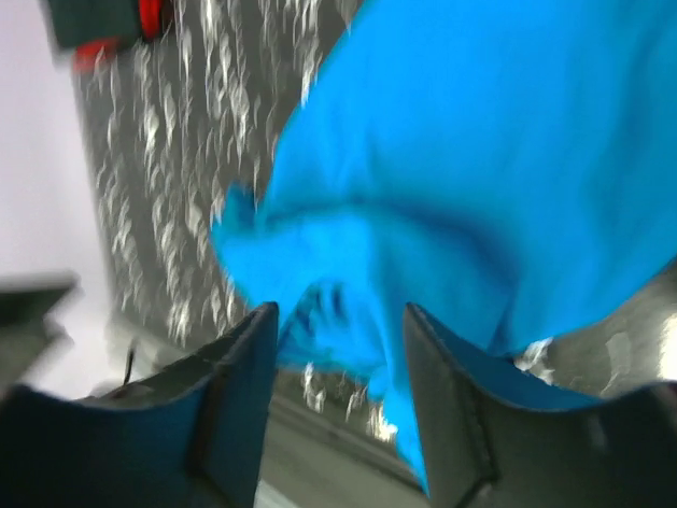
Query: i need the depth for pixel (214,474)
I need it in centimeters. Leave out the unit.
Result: 7.8
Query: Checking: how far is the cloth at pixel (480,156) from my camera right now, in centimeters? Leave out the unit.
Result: 25.9
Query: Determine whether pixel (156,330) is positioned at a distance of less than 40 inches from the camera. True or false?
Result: true
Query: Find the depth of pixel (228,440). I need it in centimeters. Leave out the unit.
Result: 8.8
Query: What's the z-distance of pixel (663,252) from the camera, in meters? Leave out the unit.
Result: 0.207
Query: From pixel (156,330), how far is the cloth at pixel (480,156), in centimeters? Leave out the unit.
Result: 58.2
